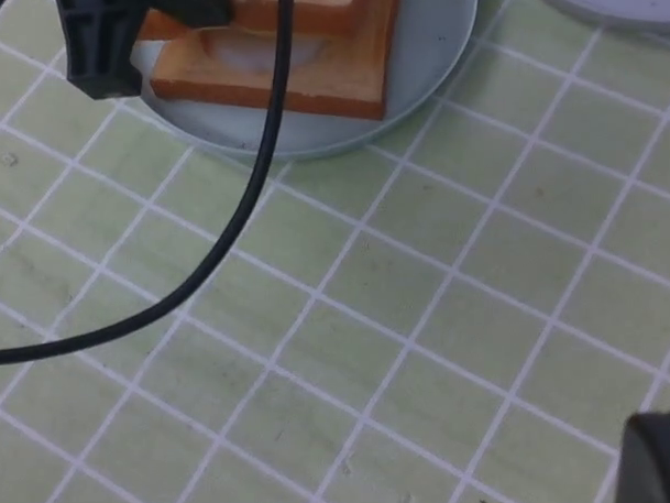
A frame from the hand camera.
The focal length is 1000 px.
Q: Find the distance between the spot at pixel (379, 159) and the camera. Report lengths in m. Use a full sentence.
A: The distance between the lens and the spot at pixel (379, 159) is 0.480 m.
Q: Measure how far the spot at pixel (355, 315) and the spot at pixel (634, 501) are from each other. Report lengths in m. Use a full sentence.
A: As the crow flies, the spot at pixel (355, 315) to the spot at pixel (634, 501) is 0.347 m.
Q: How far away does the spot at pixel (634, 501) sit from the point where this was shot in m? Use a full sentence.
A: The spot at pixel (634, 501) is at a depth of 0.099 m.
Q: Quick one: depth of the spot at pixel (622, 373) in m? Use a full sentence.
A: The spot at pixel (622, 373) sits 0.423 m from the camera.
Q: what is distance of the spot at pixel (355, 315) to the camera
Report lengths in m. Use a full sentence.
A: From the viewpoint of this photo, the spot at pixel (355, 315) is 0.445 m away.
Q: How far away does the spot at pixel (244, 378) sit from the point where this was shot in m? Use a full sentence.
A: The camera sees the spot at pixel (244, 378) at a depth of 0.437 m.
Q: Distance of the spot at pixel (641, 127) from the lens in m? Use a full sentence.
A: The spot at pixel (641, 127) has a depth from the camera of 0.475 m.
